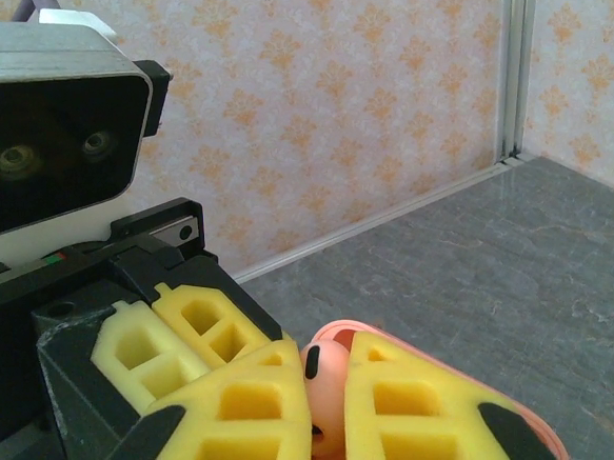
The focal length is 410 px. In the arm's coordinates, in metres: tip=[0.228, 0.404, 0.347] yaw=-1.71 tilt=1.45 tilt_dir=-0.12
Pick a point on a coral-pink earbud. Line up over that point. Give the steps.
Coral-pink earbud: pixel (330, 381)
Spot straight below the gripper: below the picture
Error right in the picture: about 0.000 m
Error up in the picture: about -0.008 m (measured parallel to the ground, though from here the point appears above the landing spot)
Picture right, in the arm's axes = (cos(yaw), sin(yaw)) = (cos(-1.71), sin(-1.71)) = (-0.139, -0.990)
Picture up, in the arm's axes = (-sin(yaw), cos(yaw)) = (0.990, -0.139)
Move = error right * picture right + error up * picture up = 0.000 * (-0.139, -0.990) + (-0.008) * (0.990, -0.139) = (-0.008, 0.001) m
Goal = tip + move = (0.228, 0.404) + (-0.008, 0.001) = (0.220, 0.405) m
Length of the move = sqrt((-0.008)^2 + 0.001^2) = 0.008 m
Lined up before the move (within 0.02 m)? 0.008 < 0.02, so yes
